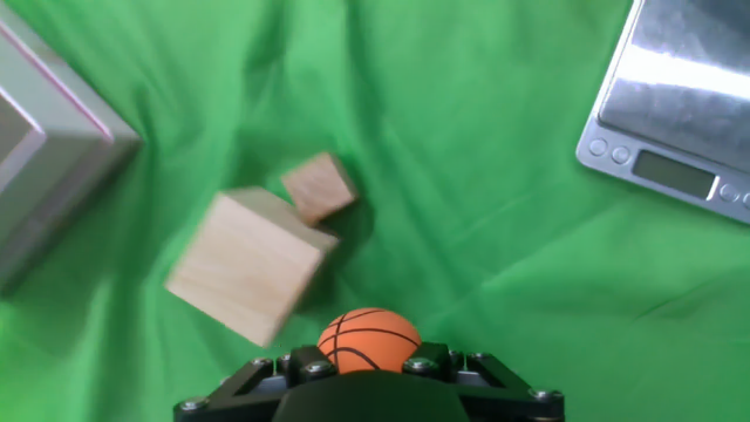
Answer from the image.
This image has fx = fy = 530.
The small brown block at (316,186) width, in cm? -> 3.2 centimeters
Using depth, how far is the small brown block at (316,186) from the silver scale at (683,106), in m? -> 0.200 meters
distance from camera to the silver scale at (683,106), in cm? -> 28.2 centimeters
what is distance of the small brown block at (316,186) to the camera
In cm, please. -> 28.9 centimeters
